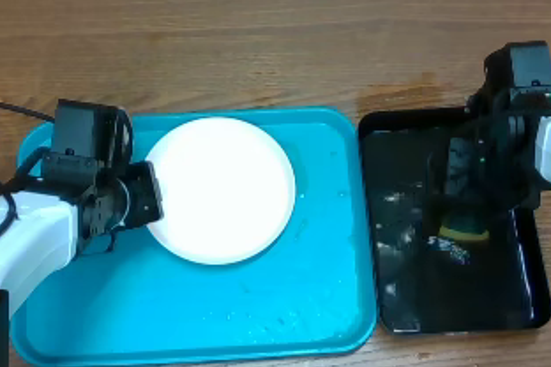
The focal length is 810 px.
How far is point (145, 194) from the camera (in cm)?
84.0
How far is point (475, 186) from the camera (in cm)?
84.2
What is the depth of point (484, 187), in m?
0.828
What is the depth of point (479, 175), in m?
0.825
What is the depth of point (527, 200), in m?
0.847
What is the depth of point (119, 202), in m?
0.805
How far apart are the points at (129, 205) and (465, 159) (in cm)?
35.6
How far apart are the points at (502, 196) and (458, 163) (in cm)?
5.7
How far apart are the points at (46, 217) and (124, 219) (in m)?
0.225
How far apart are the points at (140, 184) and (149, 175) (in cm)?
1.3
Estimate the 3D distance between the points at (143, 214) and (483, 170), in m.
0.349
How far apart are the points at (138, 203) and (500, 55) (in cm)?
38.9
